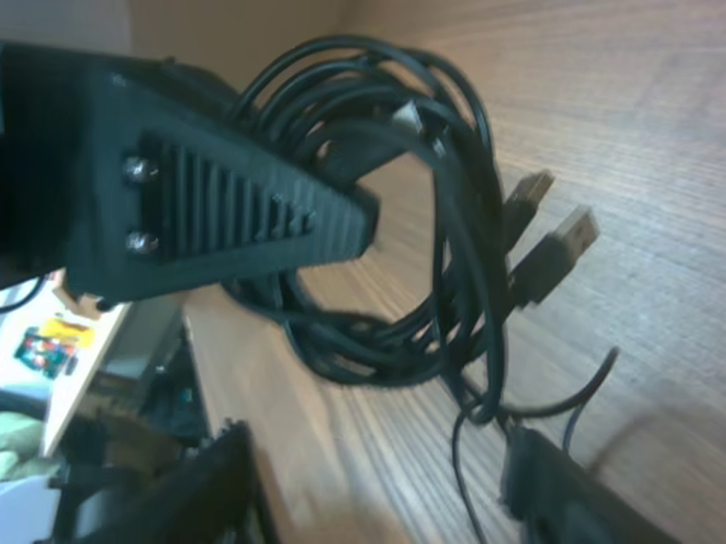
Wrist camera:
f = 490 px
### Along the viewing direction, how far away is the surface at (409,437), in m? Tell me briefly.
That's 0.339 m.

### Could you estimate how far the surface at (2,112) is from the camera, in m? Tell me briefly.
About 0.111 m from the camera.

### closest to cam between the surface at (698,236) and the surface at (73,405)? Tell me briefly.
The surface at (698,236) is closest.

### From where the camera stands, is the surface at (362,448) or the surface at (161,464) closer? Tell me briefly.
I'd say the surface at (362,448).

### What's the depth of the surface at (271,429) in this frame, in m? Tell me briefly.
The camera is 0.488 m from the surface at (271,429).

